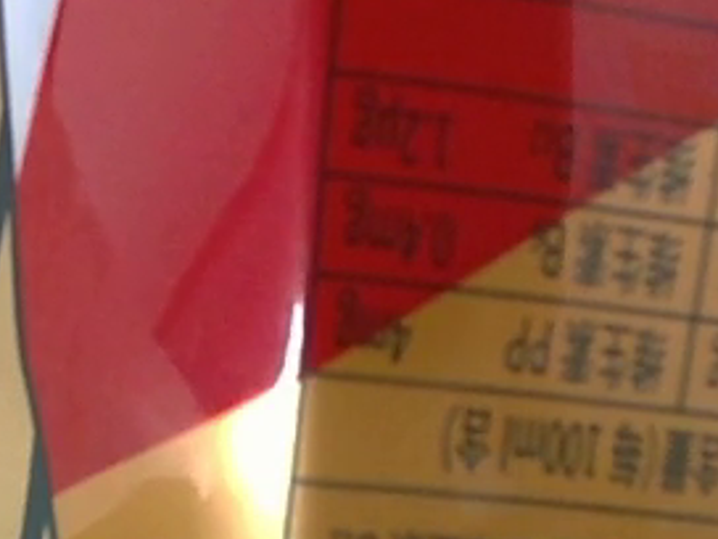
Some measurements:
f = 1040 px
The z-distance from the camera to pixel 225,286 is 4.7 centimeters.
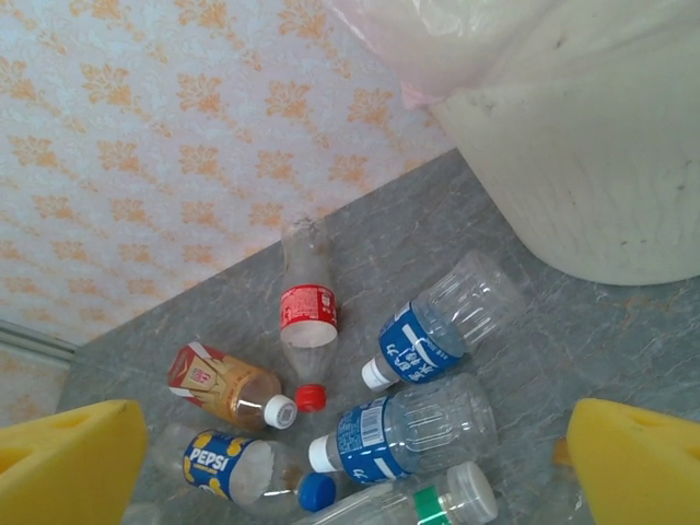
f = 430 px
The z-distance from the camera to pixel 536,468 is 31.9 centimeters.
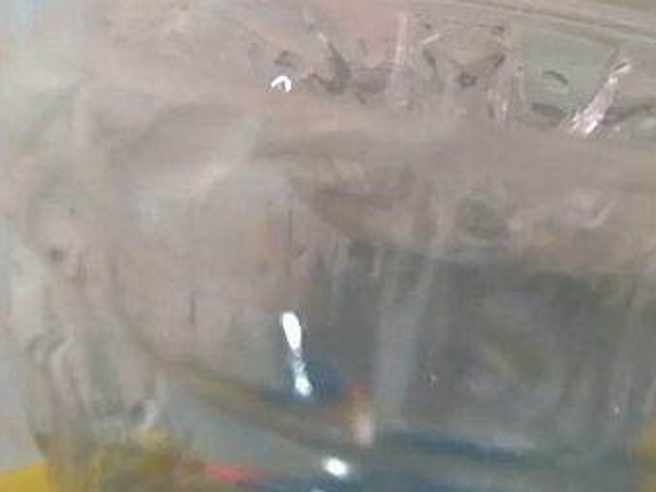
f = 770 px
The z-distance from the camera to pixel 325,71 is 22.3 centimeters.
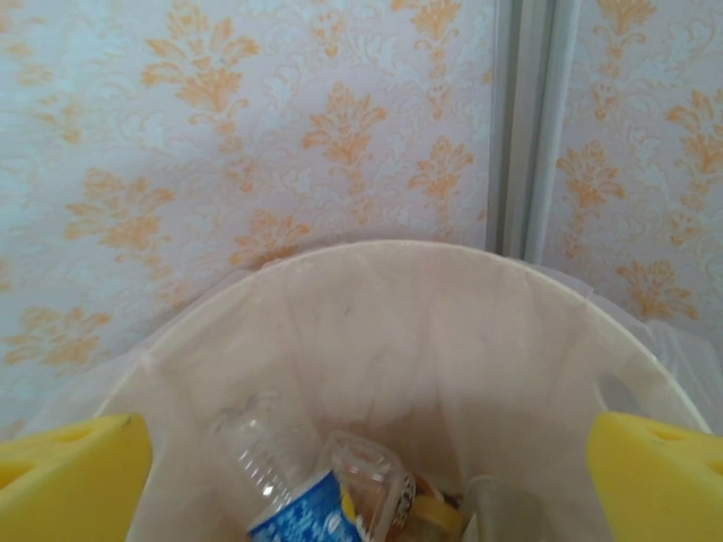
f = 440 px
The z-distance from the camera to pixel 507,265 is 23.9 centimeters.
